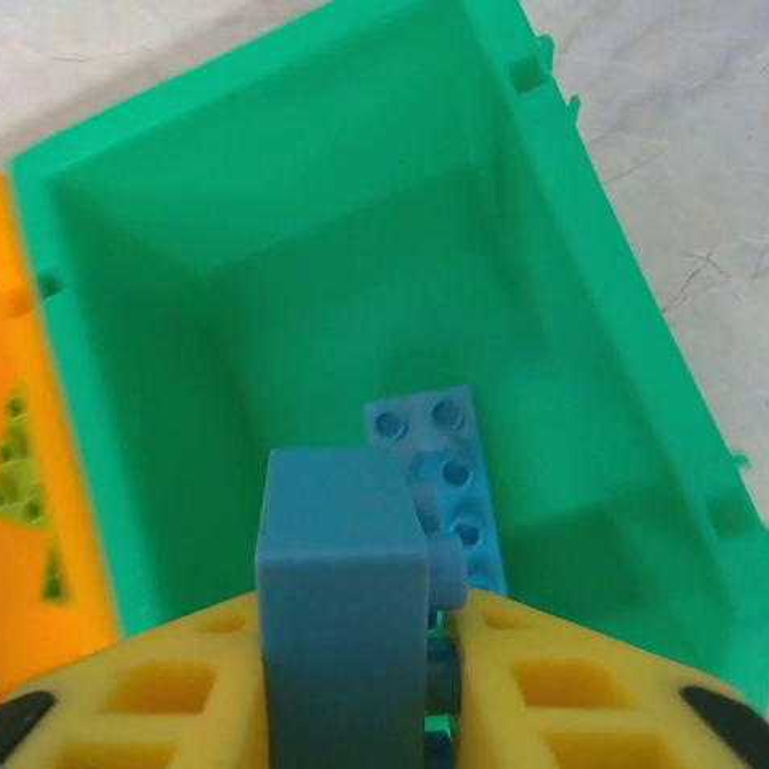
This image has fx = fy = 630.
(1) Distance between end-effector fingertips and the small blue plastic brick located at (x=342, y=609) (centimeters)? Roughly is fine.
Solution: 3 cm
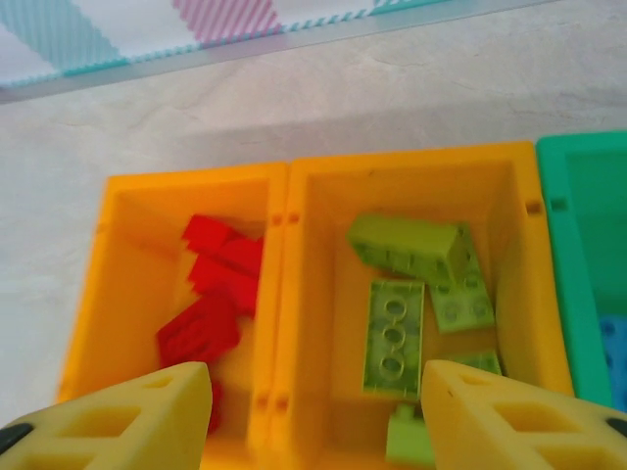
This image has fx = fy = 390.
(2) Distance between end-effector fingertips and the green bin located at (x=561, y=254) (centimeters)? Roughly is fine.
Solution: 13 cm
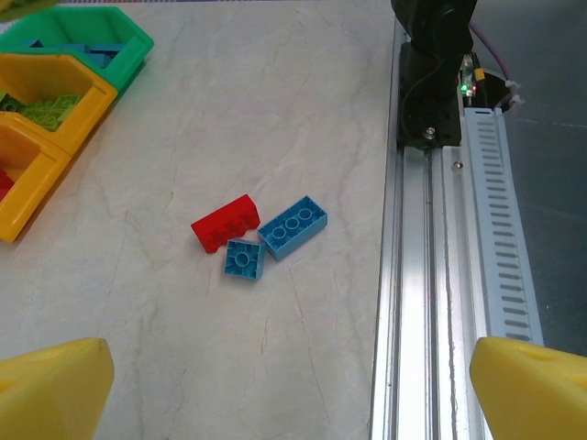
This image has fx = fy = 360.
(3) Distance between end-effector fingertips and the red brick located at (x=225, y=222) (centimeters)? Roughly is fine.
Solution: 26 cm
